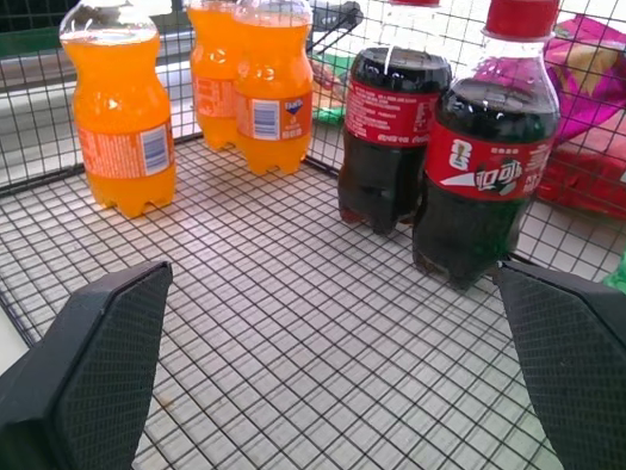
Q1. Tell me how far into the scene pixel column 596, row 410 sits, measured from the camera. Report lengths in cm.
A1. approximately 7.1 centimetres

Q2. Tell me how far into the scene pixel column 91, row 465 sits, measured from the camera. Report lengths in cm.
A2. approximately 6.2 centimetres

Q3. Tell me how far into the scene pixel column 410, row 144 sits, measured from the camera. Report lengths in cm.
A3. approximately 29.2 centimetres

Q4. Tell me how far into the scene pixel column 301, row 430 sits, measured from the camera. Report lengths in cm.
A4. approximately 21.0 centimetres

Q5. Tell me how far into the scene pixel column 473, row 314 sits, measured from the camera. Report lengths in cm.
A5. approximately 28.1 centimetres

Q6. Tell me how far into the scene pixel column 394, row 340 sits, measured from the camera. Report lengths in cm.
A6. approximately 26.0 centimetres

